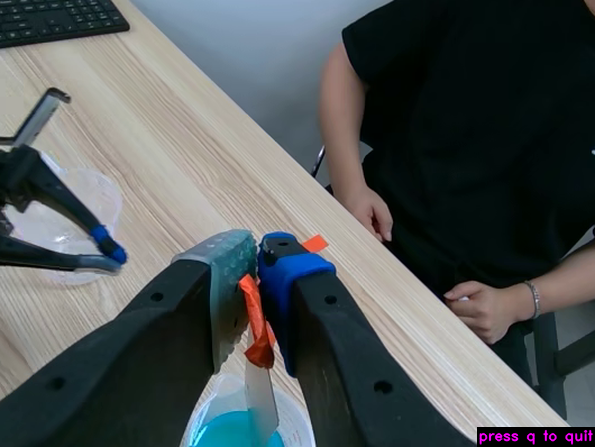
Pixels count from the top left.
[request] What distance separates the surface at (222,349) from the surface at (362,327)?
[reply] about 46mm
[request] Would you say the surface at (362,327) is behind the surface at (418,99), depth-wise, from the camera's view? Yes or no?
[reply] no
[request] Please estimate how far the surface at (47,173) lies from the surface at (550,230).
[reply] about 662mm
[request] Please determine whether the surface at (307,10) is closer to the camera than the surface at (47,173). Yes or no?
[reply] no
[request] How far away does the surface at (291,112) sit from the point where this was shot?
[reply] about 1012mm
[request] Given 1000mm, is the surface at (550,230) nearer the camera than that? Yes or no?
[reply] yes
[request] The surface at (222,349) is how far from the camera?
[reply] about 112mm
